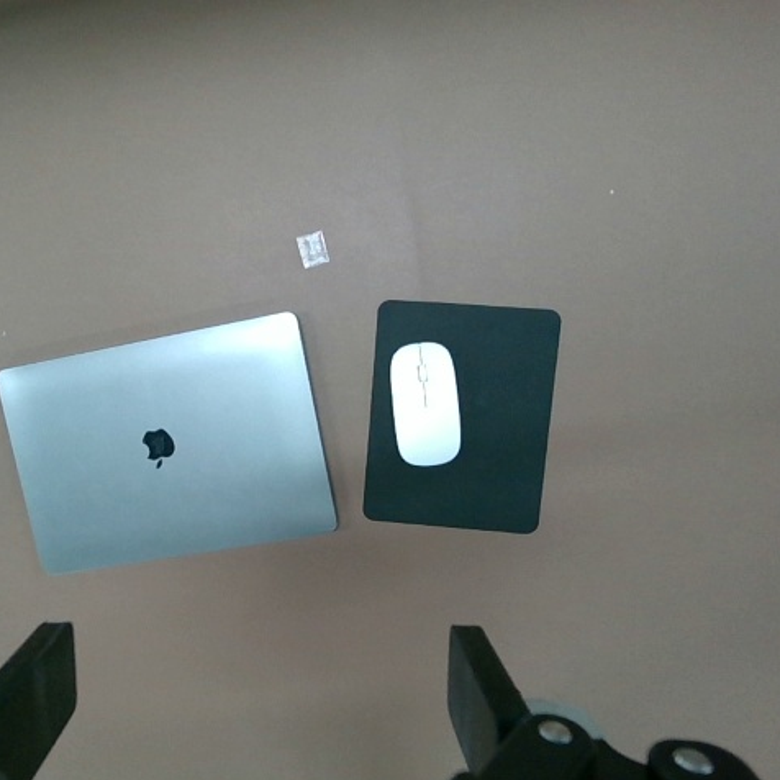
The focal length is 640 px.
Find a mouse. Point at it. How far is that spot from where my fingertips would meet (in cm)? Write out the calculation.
Where the fingertips would meet: at (263, 640), depth ≈ 16.4 cm
Mouse: at (425, 403), depth ≈ 57.3 cm
Ahead = object depth - fingertip depth = 57.3 - 16.4 = 40.9 cm
Right of the fingertips ≈ 12.0 cm
Down from the fingertips ≈ -5.9 cm
Distance = sqrt(ahead^2 + right^2 + down^2) = sqrt(40.9^2 + 12.0^2 + (-5.9)^2) = 43.0 cm
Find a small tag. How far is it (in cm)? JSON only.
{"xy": [310, 249], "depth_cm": 57.8}
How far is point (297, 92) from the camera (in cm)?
56.3
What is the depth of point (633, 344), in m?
0.557
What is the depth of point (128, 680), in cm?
64.7
